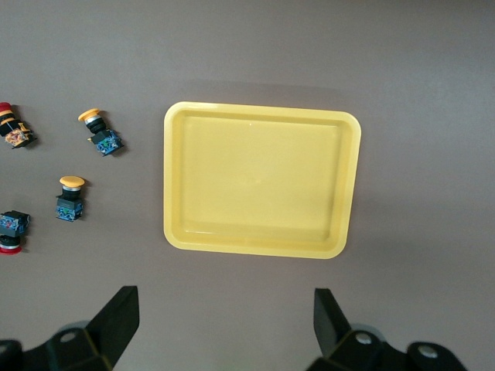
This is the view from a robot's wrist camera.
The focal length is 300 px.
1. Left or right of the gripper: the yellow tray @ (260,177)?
right
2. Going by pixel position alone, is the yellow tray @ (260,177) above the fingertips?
yes
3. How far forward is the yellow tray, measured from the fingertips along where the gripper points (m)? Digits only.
0.389
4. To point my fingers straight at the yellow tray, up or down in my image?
up
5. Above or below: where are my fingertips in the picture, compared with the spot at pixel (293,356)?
above
